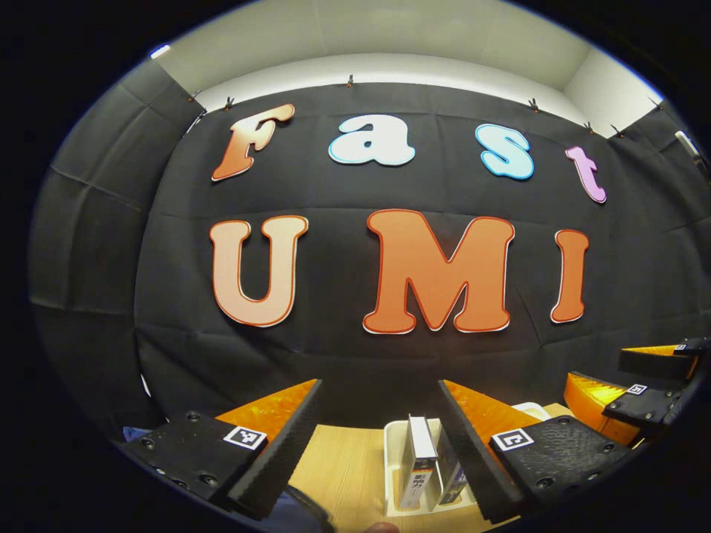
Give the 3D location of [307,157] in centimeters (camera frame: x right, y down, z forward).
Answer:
(-14.1, -34.9, 59.9)

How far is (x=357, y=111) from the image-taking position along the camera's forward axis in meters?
0.601

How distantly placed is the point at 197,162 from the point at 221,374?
0.825 meters

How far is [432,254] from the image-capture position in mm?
535

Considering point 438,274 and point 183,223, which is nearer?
point 438,274

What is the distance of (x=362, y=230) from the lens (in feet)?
1.851

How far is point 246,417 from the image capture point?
0.088 metres

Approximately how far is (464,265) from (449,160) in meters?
0.334

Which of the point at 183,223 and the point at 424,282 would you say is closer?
the point at 424,282

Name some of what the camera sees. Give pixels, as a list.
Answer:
- white book (419, 460)
- wooden table (343, 474)

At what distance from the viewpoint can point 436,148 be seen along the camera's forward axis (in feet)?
1.851

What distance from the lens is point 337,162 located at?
58.8 cm

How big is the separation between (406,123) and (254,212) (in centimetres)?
52.9

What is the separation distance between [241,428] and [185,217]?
0.793 m

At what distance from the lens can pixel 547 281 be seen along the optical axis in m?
0.495

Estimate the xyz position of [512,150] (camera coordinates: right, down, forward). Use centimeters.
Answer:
(47.5, -42.0, 53.7)

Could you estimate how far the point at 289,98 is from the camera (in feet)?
2.087
